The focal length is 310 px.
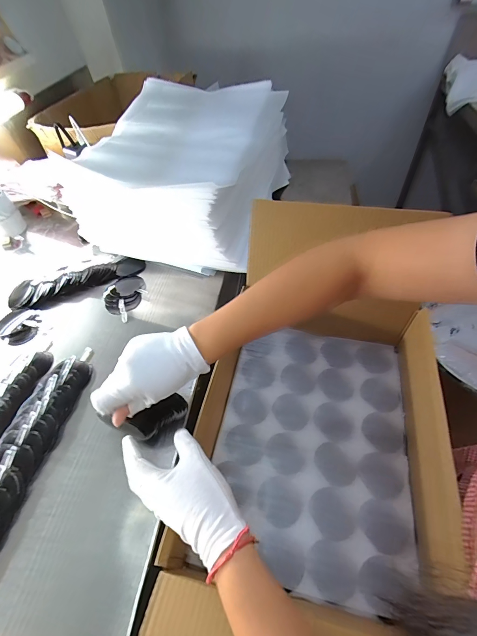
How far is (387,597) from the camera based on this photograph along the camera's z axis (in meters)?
0.376

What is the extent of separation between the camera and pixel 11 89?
2.516ft

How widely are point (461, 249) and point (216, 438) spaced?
419 mm

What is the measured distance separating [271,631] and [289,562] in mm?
220

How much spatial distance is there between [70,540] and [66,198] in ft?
1.771

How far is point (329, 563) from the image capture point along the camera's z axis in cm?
40.4

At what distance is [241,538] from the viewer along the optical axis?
0.818 feet

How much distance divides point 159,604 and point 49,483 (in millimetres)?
191

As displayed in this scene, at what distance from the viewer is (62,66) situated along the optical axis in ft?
3.670

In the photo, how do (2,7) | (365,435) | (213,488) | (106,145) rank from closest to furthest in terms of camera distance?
(213,488) → (365,435) → (106,145) → (2,7)

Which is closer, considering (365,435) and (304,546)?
(304,546)

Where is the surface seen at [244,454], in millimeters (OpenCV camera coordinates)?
(10, 218, 490)

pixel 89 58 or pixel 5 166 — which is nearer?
pixel 5 166

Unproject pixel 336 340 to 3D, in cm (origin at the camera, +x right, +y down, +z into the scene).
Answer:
(19.5, 4.5, 61.6)

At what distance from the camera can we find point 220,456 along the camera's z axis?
0.487 metres

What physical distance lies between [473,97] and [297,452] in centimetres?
146.2

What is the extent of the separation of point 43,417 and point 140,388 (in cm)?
18.9

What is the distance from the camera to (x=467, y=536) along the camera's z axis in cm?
29.9

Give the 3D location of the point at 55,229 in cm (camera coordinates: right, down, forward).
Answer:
(-44.6, -21.4, 75.0)

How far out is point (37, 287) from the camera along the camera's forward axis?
577 millimetres

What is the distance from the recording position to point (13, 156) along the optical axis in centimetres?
86.2

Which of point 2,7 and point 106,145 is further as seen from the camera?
point 2,7

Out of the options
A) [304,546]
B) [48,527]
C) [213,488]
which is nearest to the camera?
[213,488]
